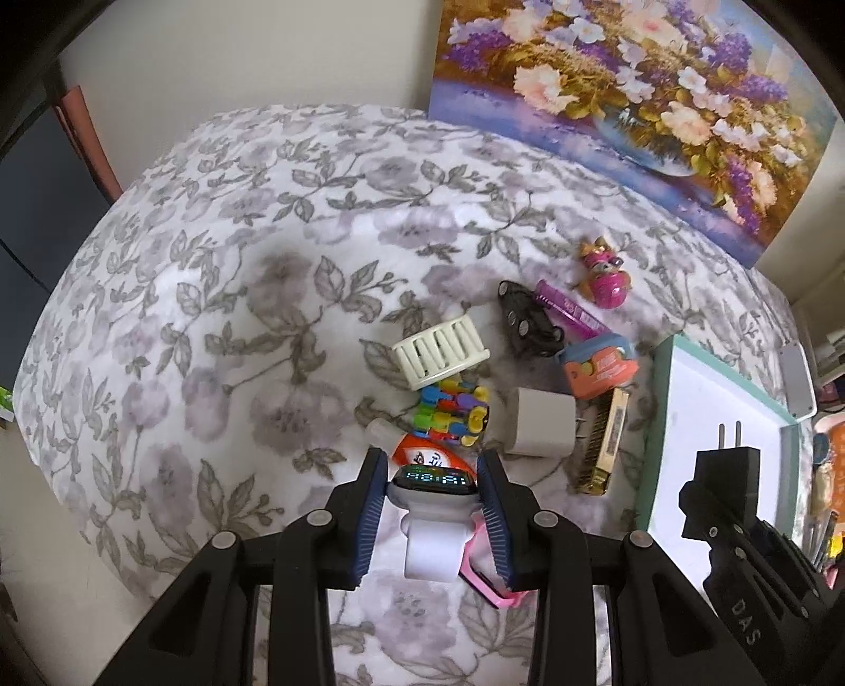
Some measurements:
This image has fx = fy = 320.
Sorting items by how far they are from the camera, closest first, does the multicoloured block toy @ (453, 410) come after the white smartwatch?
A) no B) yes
B
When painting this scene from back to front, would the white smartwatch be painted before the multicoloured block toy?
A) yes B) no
B
